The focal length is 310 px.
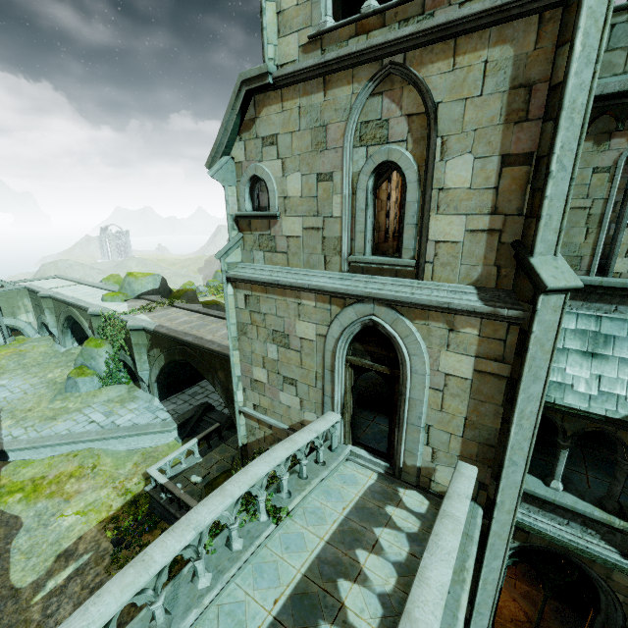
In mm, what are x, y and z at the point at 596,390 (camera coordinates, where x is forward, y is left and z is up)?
(6230, -5598, -1509)

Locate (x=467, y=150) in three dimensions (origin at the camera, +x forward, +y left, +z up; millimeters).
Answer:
(5375, -2629, 2797)

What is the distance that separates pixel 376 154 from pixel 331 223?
1.67 m

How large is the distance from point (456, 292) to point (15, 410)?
2500 cm

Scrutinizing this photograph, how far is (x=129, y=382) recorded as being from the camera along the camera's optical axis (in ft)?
70.8

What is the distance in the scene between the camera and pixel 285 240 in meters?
8.06

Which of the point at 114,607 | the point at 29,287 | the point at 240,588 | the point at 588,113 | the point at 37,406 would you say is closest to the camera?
the point at 114,607

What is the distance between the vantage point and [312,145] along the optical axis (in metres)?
6.96

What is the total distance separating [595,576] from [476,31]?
1130 centimetres

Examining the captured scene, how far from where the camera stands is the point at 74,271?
2990 inches

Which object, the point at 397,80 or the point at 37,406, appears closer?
the point at 397,80

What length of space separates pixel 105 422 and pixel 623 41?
23619mm

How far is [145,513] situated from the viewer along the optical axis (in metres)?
13.2

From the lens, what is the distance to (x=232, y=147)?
8.23 m

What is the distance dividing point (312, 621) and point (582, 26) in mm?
9076

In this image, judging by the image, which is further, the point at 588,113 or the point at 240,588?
the point at 240,588

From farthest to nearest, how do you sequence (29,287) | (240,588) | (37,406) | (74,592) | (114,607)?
(29,287) > (37,406) > (74,592) > (240,588) > (114,607)

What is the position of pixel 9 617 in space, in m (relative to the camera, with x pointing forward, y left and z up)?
(10.17, 9.87, -9.84)

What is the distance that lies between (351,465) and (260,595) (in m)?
3.67

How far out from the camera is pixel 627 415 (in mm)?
5887

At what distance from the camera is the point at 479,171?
5.36m

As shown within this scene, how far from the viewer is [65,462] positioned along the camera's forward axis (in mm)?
15695

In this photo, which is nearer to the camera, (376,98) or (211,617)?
(211,617)
